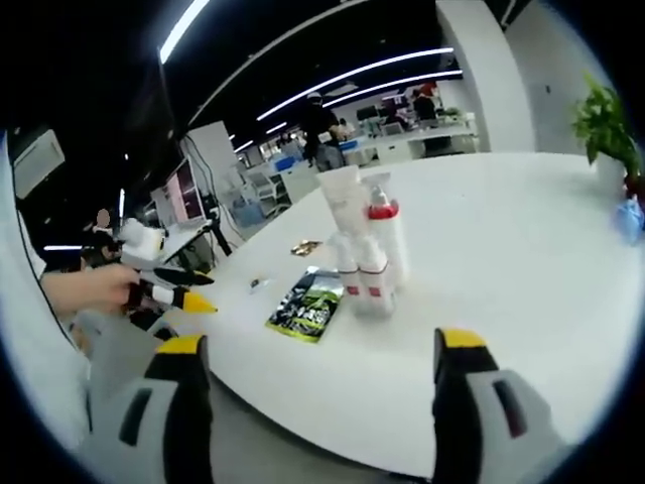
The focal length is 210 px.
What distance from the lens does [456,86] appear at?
3269 millimetres

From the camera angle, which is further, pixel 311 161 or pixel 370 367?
pixel 311 161

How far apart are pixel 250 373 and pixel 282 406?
0.257 ft

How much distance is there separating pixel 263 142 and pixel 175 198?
15.166 feet

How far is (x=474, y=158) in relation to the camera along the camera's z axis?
72.5 cm

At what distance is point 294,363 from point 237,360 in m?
0.101

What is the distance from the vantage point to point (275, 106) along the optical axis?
4.258 m

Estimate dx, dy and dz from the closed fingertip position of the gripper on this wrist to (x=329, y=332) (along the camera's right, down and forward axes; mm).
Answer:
(0, 71, 145)

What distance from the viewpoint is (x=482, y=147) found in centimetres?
194.9

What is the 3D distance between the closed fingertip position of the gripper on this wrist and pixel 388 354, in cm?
12.9

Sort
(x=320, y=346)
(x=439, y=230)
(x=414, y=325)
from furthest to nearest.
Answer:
(x=439, y=230)
(x=320, y=346)
(x=414, y=325)

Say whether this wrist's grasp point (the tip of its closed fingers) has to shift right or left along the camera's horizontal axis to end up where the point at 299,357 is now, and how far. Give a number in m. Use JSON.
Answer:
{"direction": "left", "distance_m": 0.039}

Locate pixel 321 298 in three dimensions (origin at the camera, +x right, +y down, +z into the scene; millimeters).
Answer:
(2, 94, 333)

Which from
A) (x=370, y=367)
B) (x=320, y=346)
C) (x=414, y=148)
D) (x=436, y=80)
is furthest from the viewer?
(x=436, y=80)

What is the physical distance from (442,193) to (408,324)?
17.72 inches

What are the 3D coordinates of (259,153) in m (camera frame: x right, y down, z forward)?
(-1.522, -2.163, 4.800)

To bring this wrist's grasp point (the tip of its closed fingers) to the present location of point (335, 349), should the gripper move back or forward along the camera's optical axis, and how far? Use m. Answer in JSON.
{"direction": "forward", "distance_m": 0.115}

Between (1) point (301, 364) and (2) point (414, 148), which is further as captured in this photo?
(2) point (414, 148)

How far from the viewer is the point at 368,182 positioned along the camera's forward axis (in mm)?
250

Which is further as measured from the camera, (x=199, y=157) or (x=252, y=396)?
(x=199, y=157)

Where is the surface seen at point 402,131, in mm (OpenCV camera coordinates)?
(1531, -2043, 3372)

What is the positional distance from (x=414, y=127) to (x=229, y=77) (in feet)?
11.467

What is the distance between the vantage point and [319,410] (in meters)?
0.171

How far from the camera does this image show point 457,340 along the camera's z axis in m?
0.081

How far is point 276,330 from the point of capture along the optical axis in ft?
1.008

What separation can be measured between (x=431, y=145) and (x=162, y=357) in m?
3.304

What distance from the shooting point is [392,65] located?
3531 mm
